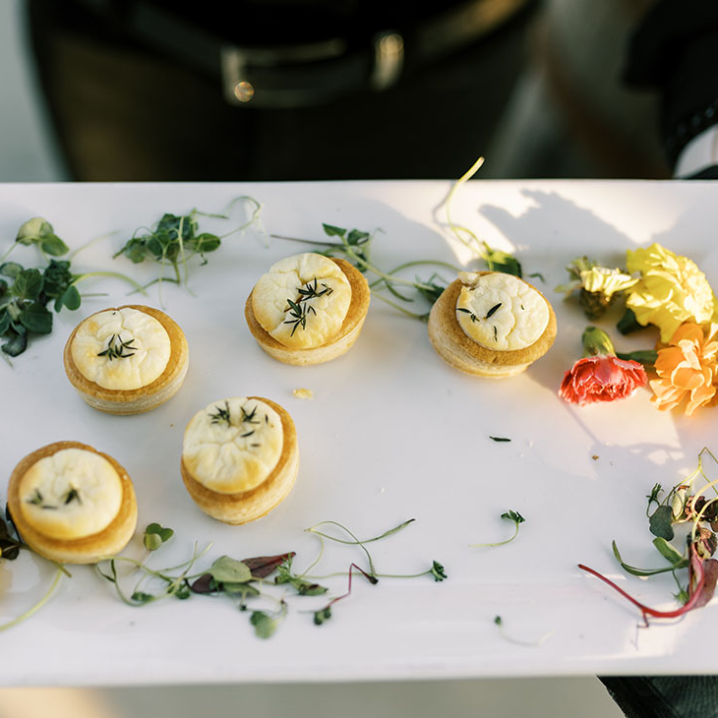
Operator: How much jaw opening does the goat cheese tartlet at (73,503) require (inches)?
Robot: Approx. 2 inches
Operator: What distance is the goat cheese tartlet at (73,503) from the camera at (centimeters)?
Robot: Approx. 36 centimeters
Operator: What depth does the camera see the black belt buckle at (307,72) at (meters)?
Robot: Approx. 0.54 meters
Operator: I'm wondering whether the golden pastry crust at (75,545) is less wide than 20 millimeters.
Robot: No
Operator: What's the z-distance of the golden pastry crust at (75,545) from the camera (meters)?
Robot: Approx. 0.36 meters
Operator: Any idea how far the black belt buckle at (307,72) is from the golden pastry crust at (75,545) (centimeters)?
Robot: Approx. 28 centimeters
